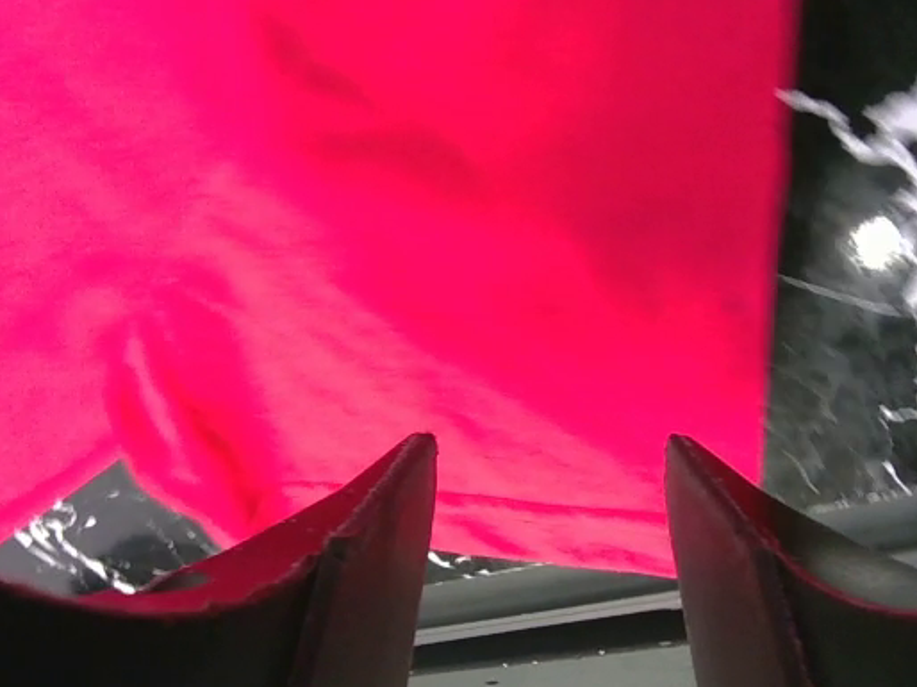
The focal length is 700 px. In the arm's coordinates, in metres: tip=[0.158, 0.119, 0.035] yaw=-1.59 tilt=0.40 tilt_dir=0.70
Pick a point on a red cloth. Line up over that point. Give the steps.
Red cloth: at (332, 193)
Going straight down, the gripper lands at: (576, 389)
Gap right in the image ≈ -0.054 m
Gap up in the image ≈ 0.046 m
Image right, in the arm's axes = (cos(yaw), sin(yaw)) = (cos(-1.59), sin(-1.59)) = (-0.019, -1.000)
Image up, in the arm's axes = (-sin(yaw), cos(yaw)) = (1.000, -0.019)
Move = gap right · image right + gap up · image up = -0.054 · (-0.019, -1.000) + 0.046 · (1.000, -0.019) = (0.047, 0.053) m
Goal = tip + move = (0.158, 0.119) + (0.047, 0.053) = (0.205, 0.172) m
Distance to move = √(0.047² + 0.053²) = 0.071 m
Lined up before the move (within 0.02 m)? 0.071 ≥ 0.02, so no
